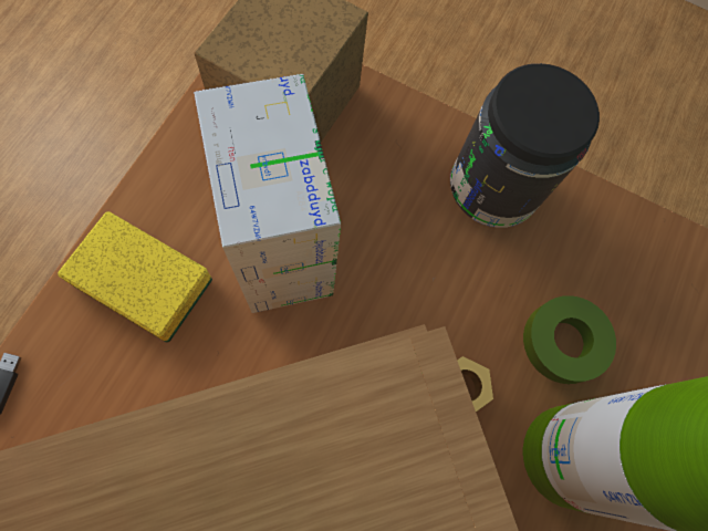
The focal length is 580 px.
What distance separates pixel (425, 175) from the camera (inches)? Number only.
20.3
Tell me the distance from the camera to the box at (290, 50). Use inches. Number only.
17.0
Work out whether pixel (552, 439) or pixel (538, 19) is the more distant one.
pixel (538, 19)
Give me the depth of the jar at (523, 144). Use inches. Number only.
15.3
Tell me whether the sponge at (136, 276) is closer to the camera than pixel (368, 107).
Yes.
